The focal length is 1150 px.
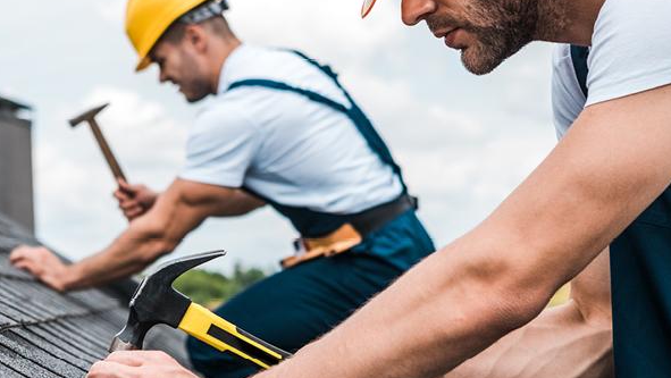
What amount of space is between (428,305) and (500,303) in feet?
0.38

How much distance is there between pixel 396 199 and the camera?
4901 mm

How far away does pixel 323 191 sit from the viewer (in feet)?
15.8

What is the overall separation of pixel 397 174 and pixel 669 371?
2854 mm

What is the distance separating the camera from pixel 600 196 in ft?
5.83

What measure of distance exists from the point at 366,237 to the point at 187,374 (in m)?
2.80

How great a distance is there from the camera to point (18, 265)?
474cm

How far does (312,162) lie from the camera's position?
4788 millimetres

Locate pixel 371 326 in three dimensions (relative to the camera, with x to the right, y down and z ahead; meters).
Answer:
(0.06, 0.22, 1.87)

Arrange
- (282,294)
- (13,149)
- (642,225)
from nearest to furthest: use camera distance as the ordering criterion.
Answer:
(642,225), (282,294), (13,149)

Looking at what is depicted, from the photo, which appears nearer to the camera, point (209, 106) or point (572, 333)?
point (572, 333)

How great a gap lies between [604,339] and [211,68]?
3057 millimetres

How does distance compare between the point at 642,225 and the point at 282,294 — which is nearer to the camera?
the point at 642,225

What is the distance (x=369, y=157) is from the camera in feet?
16.0

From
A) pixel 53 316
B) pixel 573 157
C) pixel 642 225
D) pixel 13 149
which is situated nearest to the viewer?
pixel 573 157

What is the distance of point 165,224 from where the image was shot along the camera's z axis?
494 centimetres

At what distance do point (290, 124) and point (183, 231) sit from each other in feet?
2.27

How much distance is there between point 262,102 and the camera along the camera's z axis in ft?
15.7

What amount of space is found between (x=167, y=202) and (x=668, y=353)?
3.04m

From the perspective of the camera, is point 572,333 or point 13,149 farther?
point 13,149

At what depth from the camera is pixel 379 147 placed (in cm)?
492

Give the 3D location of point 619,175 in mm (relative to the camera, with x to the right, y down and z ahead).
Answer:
(435, -20, 1774)

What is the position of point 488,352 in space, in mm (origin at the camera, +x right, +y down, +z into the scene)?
(377, 402, 2819)
